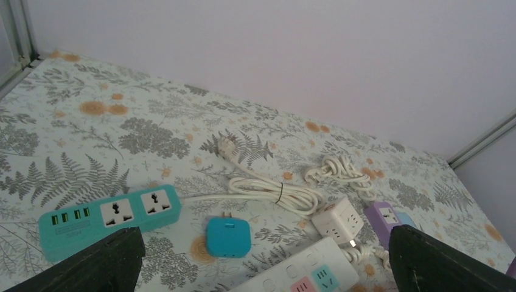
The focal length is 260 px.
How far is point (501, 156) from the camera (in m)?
0.754
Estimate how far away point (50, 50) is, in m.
0.547
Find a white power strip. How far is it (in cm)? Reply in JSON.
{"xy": [316, 271], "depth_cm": 38.2}
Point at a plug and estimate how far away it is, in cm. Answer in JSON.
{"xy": [338, 221], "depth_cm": 42.2}
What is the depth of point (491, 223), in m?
0.733
